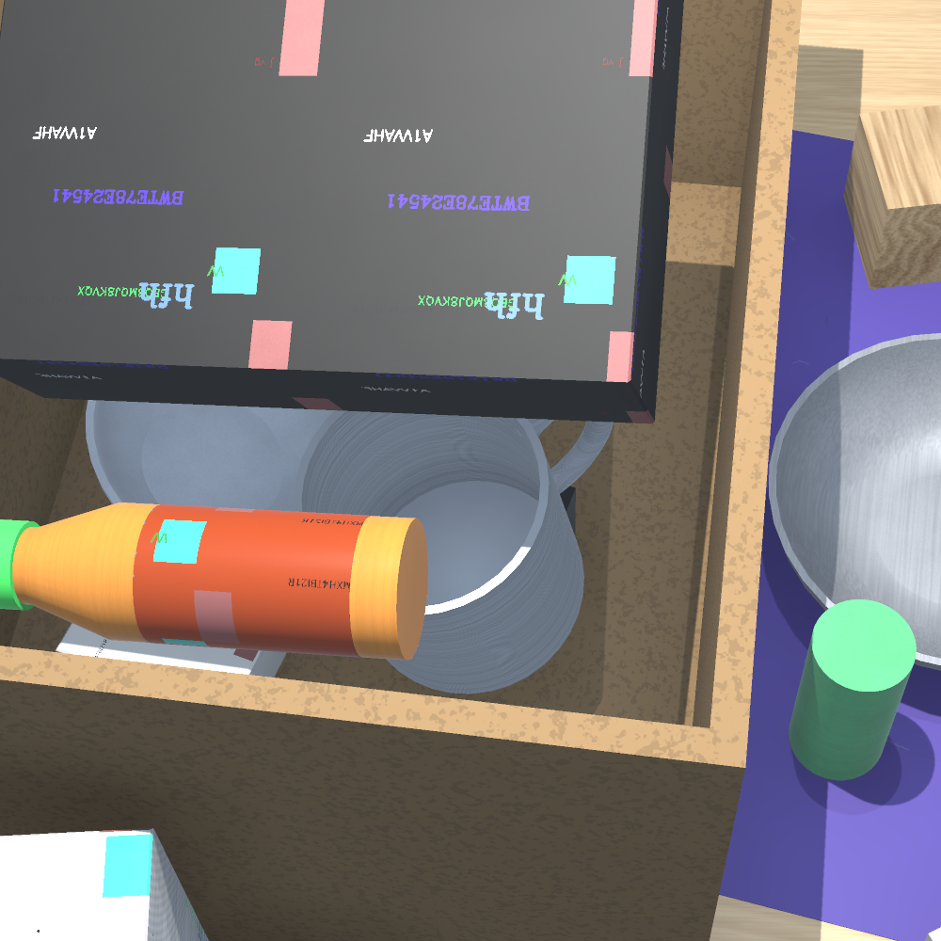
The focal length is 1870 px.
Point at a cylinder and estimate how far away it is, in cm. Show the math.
Pixel: (851, 688)
Edge pixels: (802, 673), (898, 705)
Size in the image = √((898 - 802)² + (705 - 673)²) = 101 px
True size ≈ 3.6 cm
Distance = focal length · true size / size in the image = 1870 · 3.6 / 101 = 66.7 cm
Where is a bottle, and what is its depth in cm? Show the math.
Pixel: (226, 578)
Edge pixels: (208, 646), (216, 507)
Size in the image = √((216 - 208)² + (646 - 507)²) = 139 px
True size ≈ 4.5 cm
Distance = focal length · true size / size in the image = 1870 · 4.5 / 139 = 60.5 cm
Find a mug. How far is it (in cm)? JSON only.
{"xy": [466, 531], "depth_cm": 73.8}
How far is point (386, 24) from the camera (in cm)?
58.6
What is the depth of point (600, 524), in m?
0.786
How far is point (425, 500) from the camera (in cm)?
74.6
